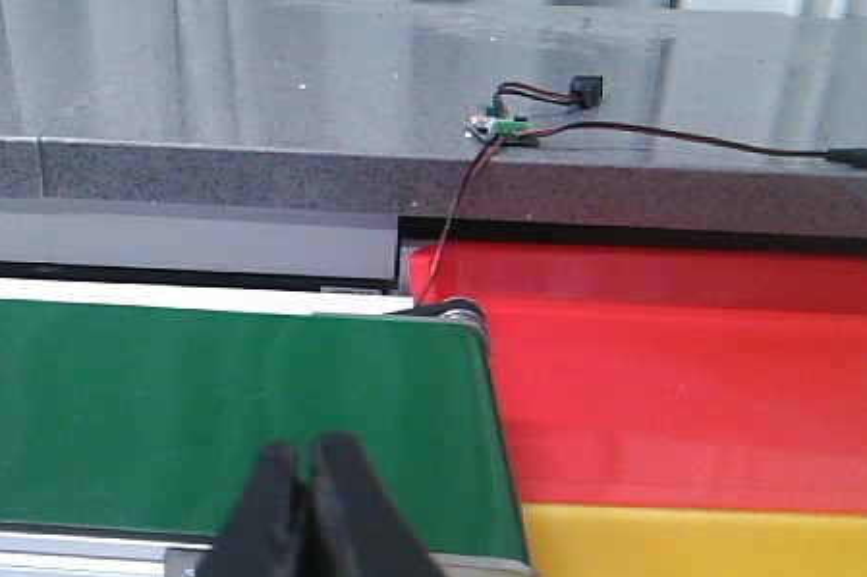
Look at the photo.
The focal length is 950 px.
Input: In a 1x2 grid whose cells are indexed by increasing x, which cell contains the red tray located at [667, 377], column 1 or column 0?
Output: column 1
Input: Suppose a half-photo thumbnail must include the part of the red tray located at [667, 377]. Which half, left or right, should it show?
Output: right
